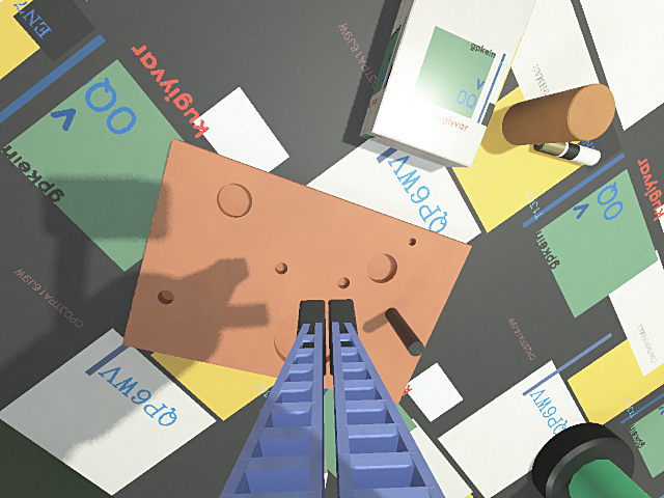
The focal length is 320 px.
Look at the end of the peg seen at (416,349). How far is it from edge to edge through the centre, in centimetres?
~1 centimeter
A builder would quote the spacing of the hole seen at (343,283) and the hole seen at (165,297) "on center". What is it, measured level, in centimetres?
~11 centimeters
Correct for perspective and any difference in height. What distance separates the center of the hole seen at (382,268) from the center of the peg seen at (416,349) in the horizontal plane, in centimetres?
~3 centimeters
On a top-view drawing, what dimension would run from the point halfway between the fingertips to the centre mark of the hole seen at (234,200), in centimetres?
~5 centimeters
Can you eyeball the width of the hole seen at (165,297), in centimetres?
~1 centimeter
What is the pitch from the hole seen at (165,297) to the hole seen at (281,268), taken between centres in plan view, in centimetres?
~7 centimeters
